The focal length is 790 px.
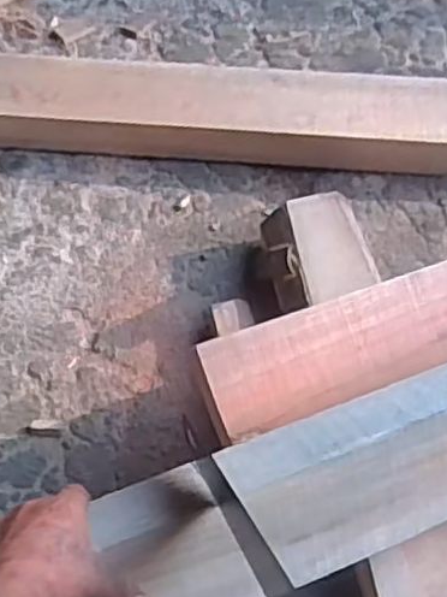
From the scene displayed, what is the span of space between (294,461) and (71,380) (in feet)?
1.209

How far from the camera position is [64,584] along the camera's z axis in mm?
512

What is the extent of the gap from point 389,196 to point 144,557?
0.642 metres

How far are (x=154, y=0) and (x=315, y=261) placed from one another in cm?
62.4

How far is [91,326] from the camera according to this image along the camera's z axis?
3.105 ft

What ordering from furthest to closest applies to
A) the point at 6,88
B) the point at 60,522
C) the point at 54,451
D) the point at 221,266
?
the point at 6,88 > the point at 221,266 > the point at 54,451 > the point at 60,522

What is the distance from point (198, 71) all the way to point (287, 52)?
7.84 inches

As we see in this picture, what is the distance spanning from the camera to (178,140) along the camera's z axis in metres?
1.090

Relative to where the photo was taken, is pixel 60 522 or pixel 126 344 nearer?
pixel 60 522

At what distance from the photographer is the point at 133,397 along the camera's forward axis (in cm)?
88.6

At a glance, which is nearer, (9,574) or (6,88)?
(9,574)

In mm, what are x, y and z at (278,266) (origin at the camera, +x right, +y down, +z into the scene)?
(63, -34, 906)

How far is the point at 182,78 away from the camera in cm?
109.9

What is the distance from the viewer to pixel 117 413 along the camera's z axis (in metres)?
0.873

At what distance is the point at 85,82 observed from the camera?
1.101 meters

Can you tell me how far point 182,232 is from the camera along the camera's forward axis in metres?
1.031

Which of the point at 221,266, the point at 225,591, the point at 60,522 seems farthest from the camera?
the point at 221,266

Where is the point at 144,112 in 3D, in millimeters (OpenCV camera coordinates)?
(-104, -242, 1086)

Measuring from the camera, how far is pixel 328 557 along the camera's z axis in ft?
2.137

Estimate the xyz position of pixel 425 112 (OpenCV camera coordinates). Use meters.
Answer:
(0.262, -0.236, 1.051)

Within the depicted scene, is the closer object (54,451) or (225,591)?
(225,591)

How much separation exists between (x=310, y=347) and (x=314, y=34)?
27.12 inches

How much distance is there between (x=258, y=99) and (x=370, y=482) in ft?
1.984
